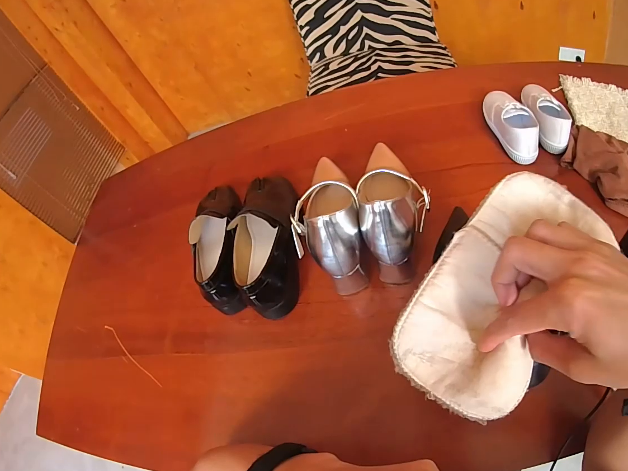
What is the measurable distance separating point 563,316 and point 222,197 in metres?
0.552

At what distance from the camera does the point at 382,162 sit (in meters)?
0.521

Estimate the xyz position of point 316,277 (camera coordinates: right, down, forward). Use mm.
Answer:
(3, 60, 488)

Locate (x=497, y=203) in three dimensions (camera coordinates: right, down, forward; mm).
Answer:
(137, -27, 233)

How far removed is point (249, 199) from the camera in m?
0.564

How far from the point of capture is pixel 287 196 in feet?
1.794

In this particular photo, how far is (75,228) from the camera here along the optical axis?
5.608ft

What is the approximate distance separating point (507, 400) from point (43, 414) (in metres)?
0.856

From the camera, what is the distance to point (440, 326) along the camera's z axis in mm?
235

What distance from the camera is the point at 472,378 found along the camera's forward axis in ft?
0.699

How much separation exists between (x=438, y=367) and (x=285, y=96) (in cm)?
205.5

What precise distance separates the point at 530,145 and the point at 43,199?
2.080m

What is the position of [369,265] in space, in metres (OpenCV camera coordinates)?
(0.075, 0.039, 0.460)

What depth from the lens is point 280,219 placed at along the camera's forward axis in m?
0.484

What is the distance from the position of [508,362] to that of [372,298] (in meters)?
0.256

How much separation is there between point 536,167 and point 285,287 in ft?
1.445

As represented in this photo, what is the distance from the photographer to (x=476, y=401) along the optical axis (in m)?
0.211

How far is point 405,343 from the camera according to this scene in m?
0.244

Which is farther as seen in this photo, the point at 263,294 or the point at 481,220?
the point at 263,294
